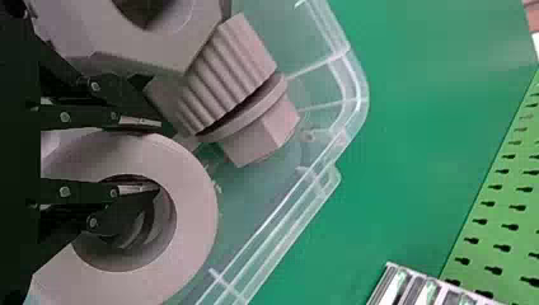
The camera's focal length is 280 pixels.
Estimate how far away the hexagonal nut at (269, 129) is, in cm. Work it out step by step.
True size ≈ 7.2 cm
Edge pixels: (231, 158), (295, 111)
Size in the image = √((295 − 231)² + (158 − 111)²) = 79 px
Depth = focal length × true size ÷ size in the image = 280 × 7.2 ÷ 79 = 25.5 cm
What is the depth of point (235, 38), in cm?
19.8
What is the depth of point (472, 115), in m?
0.606
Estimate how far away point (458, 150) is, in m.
0.572
